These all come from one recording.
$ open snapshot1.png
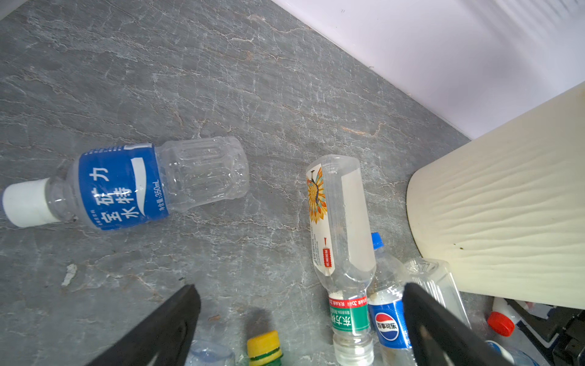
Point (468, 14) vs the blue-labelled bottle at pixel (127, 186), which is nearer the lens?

the blue-labelled bottle at pixel (127, 186)

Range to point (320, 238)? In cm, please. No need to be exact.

22 centimetres

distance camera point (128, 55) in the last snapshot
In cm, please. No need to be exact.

25 centimetres

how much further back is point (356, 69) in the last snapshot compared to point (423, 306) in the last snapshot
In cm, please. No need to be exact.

36 centimetres

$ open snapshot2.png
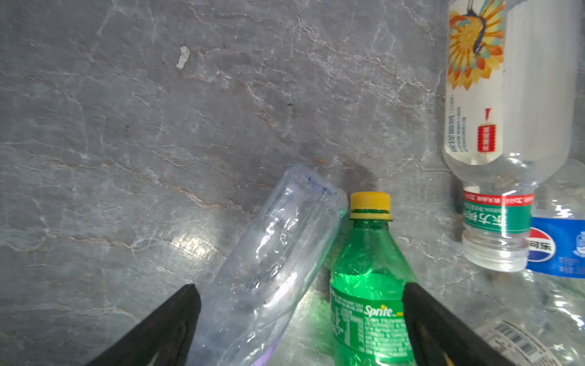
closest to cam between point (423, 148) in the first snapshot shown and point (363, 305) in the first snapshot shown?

point (363, 305) in the first snapshot shown

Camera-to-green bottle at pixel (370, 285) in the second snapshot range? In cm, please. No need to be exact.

13 centimetres

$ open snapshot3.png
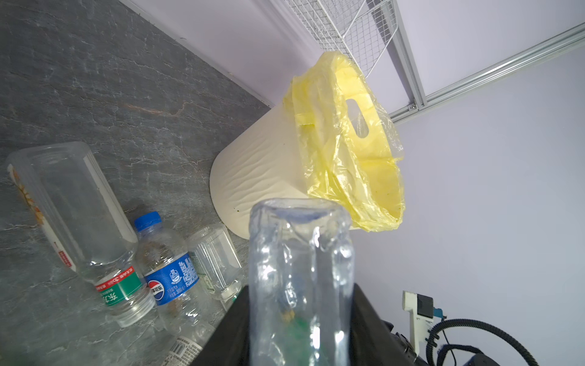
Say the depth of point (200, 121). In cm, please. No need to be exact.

44 centimetres

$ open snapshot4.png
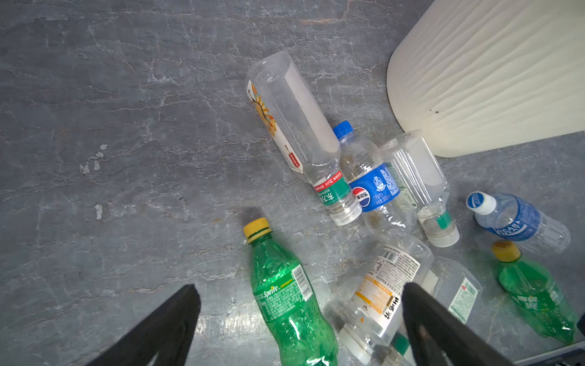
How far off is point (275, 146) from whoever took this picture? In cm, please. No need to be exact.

29 centimetres

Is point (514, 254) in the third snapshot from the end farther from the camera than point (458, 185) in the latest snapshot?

no

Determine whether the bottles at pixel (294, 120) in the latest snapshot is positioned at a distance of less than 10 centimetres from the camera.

no

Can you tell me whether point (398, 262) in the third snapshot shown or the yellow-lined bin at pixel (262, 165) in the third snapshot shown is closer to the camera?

the yellow-lined bin at pixel (262, 165) in the third snapshot shown

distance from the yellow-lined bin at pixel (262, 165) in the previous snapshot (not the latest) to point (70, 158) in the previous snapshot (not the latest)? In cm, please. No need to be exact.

21 centimetres

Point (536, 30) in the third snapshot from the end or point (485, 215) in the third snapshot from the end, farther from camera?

point (485, 215) in the third snapshot from the end

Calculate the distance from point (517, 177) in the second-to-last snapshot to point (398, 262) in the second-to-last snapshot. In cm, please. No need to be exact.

40 centimetres

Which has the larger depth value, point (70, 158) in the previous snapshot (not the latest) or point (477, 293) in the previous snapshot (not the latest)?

point (477, 293) in the previous snapshot (not the latest)

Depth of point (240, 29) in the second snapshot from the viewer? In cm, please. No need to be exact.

15 centimetres

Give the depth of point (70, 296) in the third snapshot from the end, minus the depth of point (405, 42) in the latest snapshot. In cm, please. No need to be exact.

-19 centimetres

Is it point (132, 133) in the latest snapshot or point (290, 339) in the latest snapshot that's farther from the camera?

point (132, 133) in the latest snapshot

